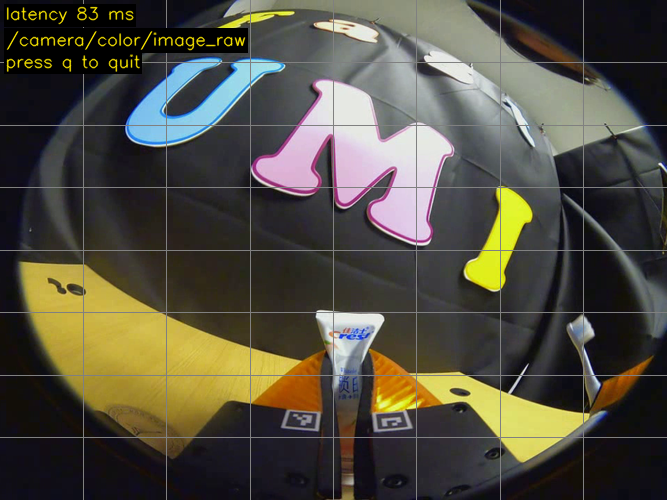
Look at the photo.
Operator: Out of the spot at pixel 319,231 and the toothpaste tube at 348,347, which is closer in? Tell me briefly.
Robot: Looks like the toothpaste tube at 348,347.
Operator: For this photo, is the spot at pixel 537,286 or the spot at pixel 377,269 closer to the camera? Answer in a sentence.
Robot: The spot at pixel 377,269 is in front.
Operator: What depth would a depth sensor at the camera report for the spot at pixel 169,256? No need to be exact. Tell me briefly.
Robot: 33 cm from the camera.
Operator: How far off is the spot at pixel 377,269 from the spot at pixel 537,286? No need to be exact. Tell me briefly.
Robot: Estimated: 63 cm.
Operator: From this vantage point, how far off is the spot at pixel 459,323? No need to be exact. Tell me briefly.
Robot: Somewhere near 46 cm.
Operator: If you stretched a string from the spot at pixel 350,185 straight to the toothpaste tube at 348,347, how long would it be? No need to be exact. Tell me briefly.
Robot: Around 31 cm.
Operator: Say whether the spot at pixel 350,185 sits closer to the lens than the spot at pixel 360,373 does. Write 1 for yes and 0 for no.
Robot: 0
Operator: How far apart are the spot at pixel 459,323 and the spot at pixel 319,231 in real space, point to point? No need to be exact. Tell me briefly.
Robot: Roughly 42 cm in a straight line.
